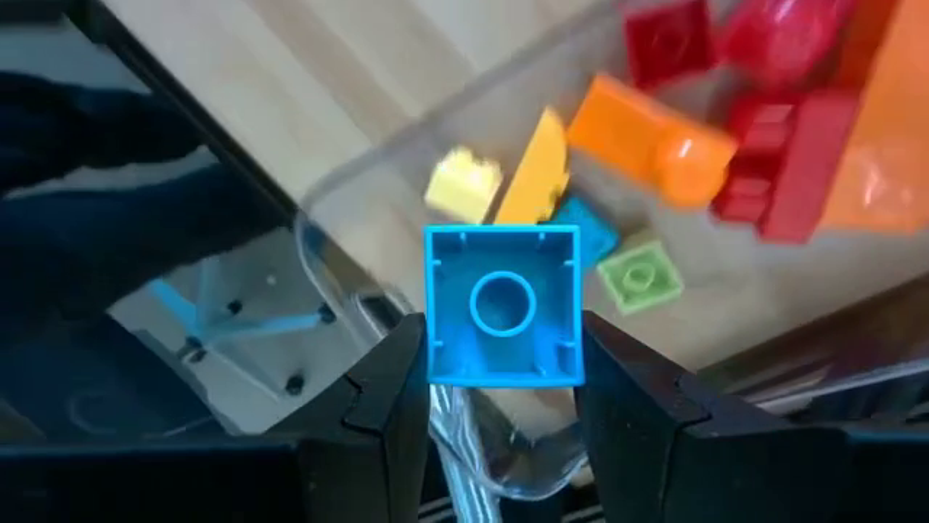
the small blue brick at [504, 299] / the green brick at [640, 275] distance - 16.2 cm
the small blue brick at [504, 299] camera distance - 9.8 cm
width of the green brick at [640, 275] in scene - 3.4 cm
